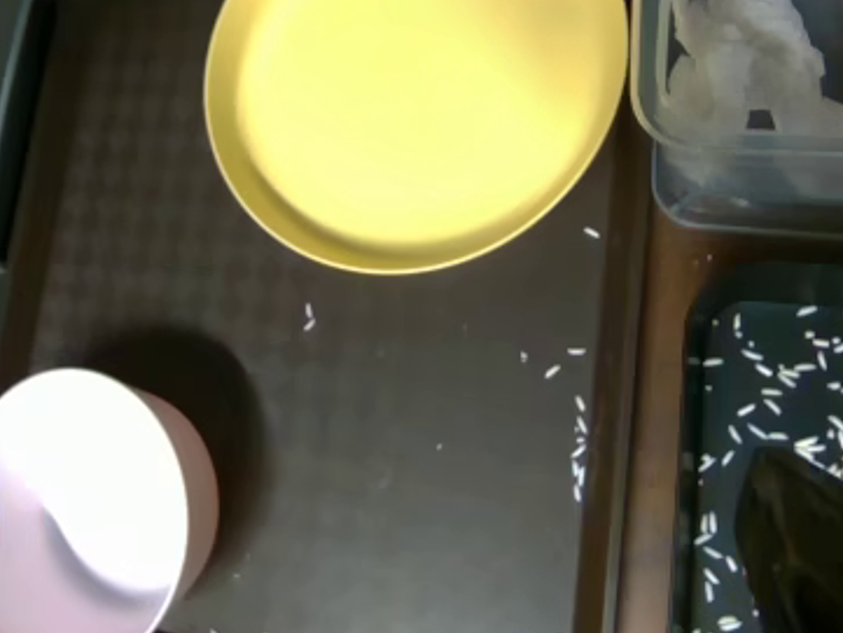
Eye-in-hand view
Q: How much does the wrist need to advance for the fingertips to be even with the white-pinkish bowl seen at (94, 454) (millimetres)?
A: 203 mm
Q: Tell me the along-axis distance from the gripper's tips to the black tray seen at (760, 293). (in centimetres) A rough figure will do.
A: 17 cm
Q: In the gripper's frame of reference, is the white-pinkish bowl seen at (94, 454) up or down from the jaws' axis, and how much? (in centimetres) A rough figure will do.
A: down 17 cm
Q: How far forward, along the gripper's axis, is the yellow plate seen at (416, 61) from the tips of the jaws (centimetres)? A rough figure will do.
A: 27 cm
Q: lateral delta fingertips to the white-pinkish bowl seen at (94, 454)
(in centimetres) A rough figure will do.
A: left 12 cm
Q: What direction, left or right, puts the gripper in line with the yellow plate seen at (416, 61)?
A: right
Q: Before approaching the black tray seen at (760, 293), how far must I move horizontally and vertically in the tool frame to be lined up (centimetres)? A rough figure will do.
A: right 15 cm, down 6 cm
